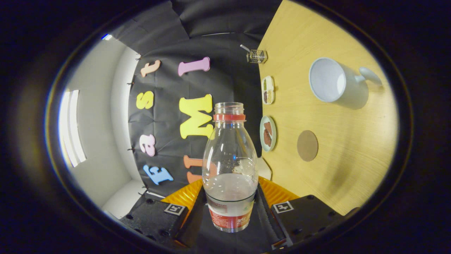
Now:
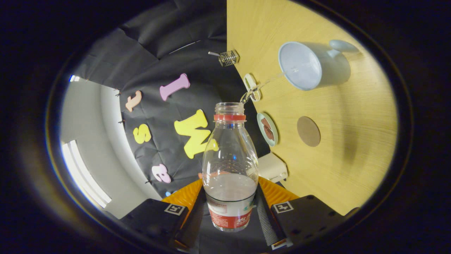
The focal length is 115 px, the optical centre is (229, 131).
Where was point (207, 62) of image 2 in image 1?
[233, 54]
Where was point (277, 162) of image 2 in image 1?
[263, 168]
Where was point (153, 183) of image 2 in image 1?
[135, 152]
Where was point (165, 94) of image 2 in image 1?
[182, 70]
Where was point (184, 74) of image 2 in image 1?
[207, 58]
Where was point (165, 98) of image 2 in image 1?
[180, 74]
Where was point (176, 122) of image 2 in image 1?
[182, 99]
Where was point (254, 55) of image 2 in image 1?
[283, 61]
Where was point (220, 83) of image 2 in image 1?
[239, 76]
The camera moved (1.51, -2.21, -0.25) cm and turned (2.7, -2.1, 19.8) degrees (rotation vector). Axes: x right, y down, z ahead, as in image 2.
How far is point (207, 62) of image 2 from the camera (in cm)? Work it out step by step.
Match in image 1: (233, 54)
Lens distortion: too large to triangulate
Estimated depth: about 73.5 cm
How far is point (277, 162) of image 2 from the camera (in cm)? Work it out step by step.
Match in image 1: (263, 168)
Lens distortion: too large to triangulate
Estimated depth: about 52.7 cm
